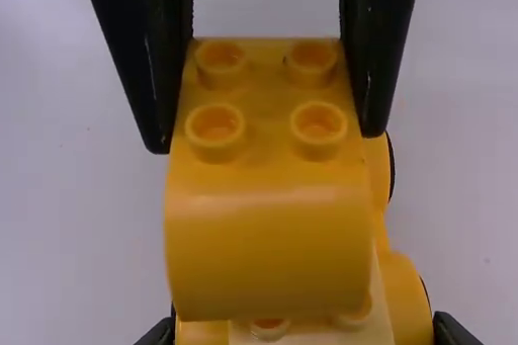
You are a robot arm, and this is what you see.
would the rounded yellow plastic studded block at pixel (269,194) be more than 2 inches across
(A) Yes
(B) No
(B) No
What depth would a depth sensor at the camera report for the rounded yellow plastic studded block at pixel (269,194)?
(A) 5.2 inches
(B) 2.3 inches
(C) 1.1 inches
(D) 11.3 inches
(B) 2.3 inches
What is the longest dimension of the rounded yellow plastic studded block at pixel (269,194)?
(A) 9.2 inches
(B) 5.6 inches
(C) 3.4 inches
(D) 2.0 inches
(D) 2.0 inches
